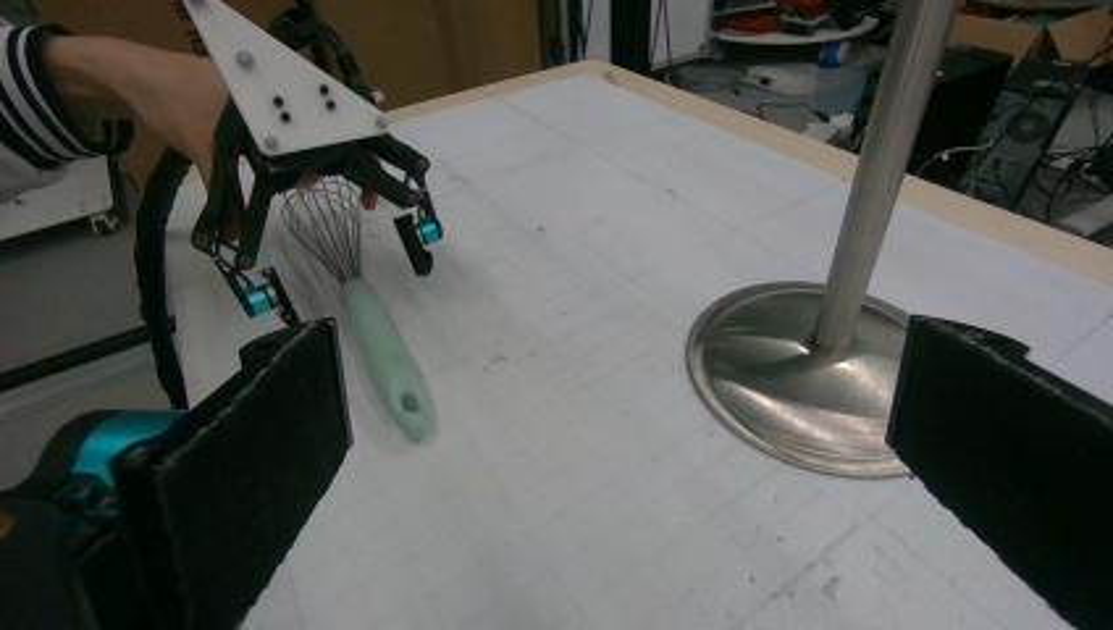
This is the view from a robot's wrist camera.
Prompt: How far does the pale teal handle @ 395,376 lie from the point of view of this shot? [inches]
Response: Approximately 11.9 inches.

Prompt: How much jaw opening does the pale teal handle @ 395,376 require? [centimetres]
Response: The pale teal handle @ 395,376: about 2.6 centimetres.

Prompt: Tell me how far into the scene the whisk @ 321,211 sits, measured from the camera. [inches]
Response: It's about 19.3 inches away.

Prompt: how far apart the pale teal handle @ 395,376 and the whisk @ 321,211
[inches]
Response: Somewhere around 10.0 inches.

